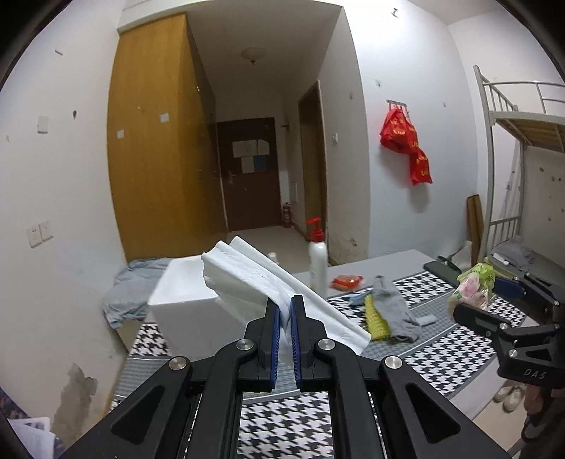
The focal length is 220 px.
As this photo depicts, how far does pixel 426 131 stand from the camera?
4.445ft

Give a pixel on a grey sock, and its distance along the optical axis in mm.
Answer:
(394, 311), 390 mm

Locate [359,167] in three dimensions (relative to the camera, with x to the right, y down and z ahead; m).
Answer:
(0.573, -0.598, 1.507)

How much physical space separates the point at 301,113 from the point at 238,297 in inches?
120.03

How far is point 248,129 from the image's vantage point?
3464 mm

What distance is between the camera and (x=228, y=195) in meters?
3.79

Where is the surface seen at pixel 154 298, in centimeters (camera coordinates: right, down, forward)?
(-18.9, 7.6, 27.1)

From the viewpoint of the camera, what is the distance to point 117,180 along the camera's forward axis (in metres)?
1.15

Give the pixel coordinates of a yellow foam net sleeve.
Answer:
(375, 318)

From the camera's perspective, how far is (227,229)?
3.85 meters

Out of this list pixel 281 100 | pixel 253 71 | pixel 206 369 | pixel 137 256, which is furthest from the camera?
pixel 281 100

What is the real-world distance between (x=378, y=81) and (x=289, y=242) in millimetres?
2471

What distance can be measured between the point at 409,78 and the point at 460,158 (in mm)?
940

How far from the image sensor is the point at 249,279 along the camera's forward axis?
12.0 cm

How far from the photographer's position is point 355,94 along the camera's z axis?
1283 mm

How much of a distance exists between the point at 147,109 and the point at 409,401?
1.70 m

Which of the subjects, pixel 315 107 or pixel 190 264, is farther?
pixel 315 107

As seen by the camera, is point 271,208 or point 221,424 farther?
point 271,208

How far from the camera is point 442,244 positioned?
1752 mm
